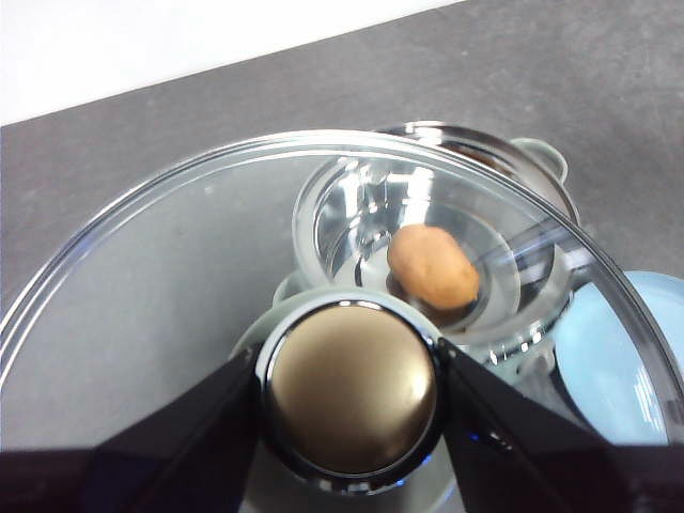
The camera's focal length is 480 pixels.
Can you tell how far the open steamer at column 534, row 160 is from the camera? It's 450 millimeters away.
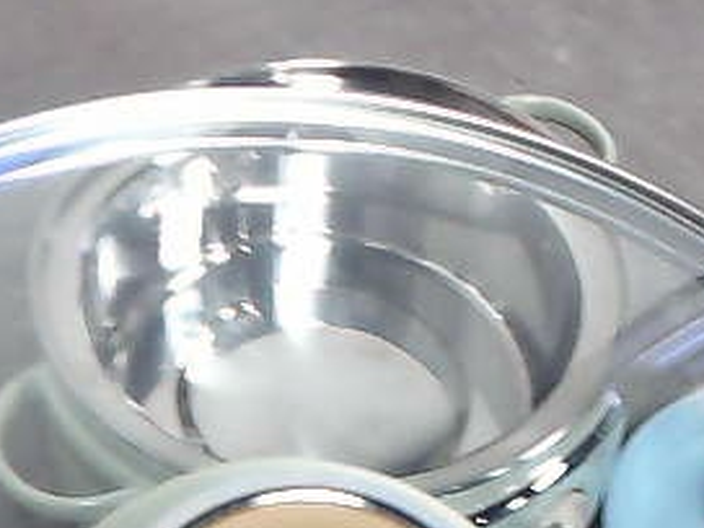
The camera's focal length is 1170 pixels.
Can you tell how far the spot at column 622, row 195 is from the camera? It's 184 millimeters away.
